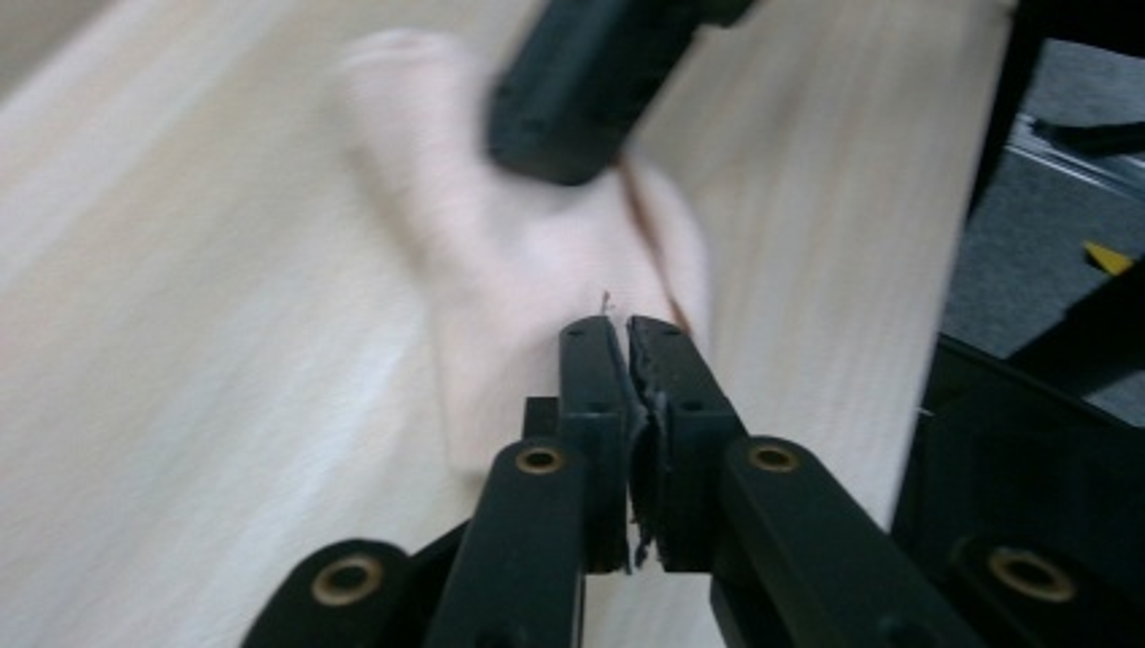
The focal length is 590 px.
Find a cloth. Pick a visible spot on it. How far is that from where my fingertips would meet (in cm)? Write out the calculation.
Where the fingertips would meet: pixel (622, 363), depth ≈ 11.4 cm
Cloth: pixel (536, 249), depth ≈ 12.0 cm
Ahead = object depth − fingertip depth = 12.0 − 11.4 = 0.6 cm
Right of the fingertips ≈ -1.7 cm
Down from the fingertips ≈ -2.3 cm
Total distance = √(ahead² + right² + down²) = √(0.6² + (-1.7)² + (-2.3)²) = 2.9 cm
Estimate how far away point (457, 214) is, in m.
0.128
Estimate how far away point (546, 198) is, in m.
0.132
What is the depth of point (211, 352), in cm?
12.3
